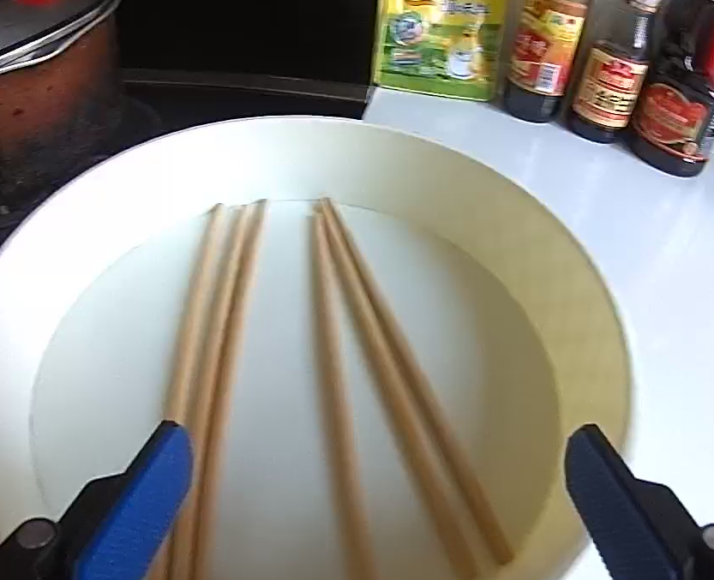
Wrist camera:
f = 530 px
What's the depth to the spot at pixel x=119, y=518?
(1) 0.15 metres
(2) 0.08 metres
2

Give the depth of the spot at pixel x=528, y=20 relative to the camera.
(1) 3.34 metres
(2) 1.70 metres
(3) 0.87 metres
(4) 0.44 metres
4

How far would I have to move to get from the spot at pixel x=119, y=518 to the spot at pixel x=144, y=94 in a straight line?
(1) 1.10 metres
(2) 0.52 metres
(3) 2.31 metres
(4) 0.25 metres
2

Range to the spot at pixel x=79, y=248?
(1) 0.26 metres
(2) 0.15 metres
1

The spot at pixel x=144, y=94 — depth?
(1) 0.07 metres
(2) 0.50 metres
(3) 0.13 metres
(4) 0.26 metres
2

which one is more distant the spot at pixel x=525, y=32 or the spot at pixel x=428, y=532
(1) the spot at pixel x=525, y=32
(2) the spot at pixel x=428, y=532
1

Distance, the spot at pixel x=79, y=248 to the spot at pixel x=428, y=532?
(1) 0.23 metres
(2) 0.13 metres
1

